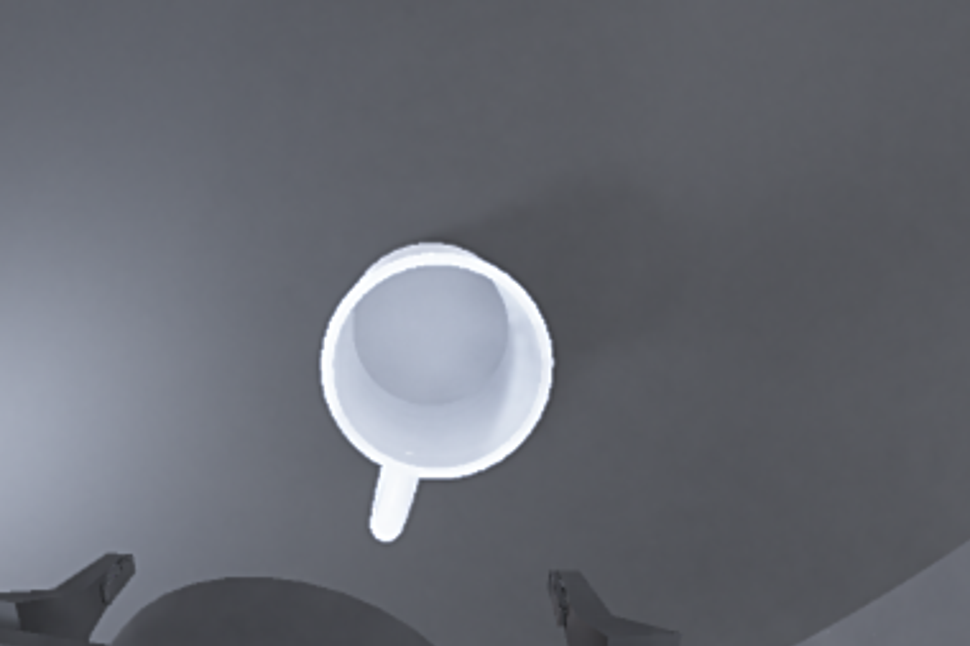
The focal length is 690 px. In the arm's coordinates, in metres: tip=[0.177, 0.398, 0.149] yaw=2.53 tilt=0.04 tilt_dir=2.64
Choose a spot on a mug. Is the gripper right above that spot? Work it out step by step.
Mug: at (435, 371)
Spot straight below the gripper: (365, 423)
Gap right in the picture ≈ 0.028 m
Gap up in the picture ≈ 0.022 m
Picture right, in the arm's axes = (cos(yaw), sin(yaw)) = (cos(2.53), sin(2.53)) = (-0.819, 0.574)
Picture up, in the arm's axes = (-sin(yaw), cos(yaw)) = (-0.574, -0.819)
Move = gap right × picture right + gap up × picture up = 0.028 × (-0.819, 0.574) + 0.022 × (-0.574, -0.819) = (-0.036, -0.002) m
Goal = tip + move = (0.177, 0.398) + (-0.036, -0.002) = (0.141, 0.396) m
Length of the move = √((-0.036)² + (-0.002)²) = 0.036 m
Lined up (within 0.02 m)? 0.036 ≥ 0.02, so no
